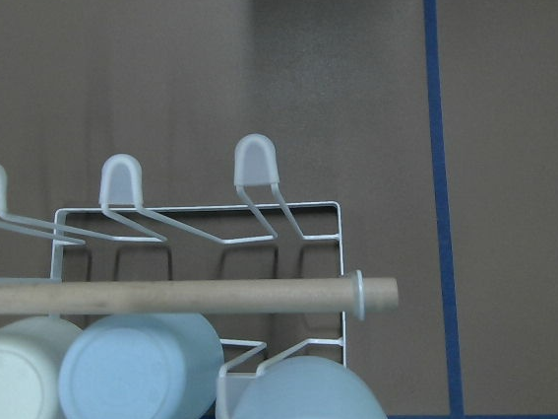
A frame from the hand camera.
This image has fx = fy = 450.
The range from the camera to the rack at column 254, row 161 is 21.1 centimetres.
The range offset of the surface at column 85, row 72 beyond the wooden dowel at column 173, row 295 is 20.9 centimetres.
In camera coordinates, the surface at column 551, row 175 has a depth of 35.0 centimetres.
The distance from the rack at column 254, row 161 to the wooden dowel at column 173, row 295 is 7.0 centimetres.
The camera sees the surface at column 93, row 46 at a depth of 39.7 centimetres.
